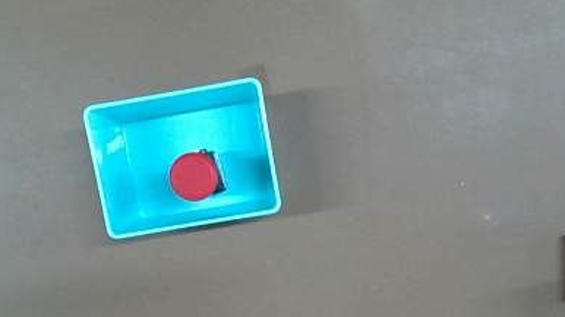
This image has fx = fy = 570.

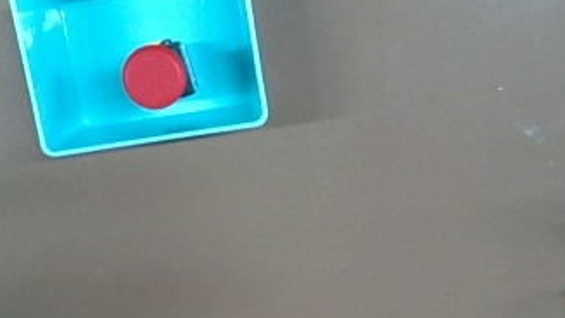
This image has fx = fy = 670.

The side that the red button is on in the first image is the left.
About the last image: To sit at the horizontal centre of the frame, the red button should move right.
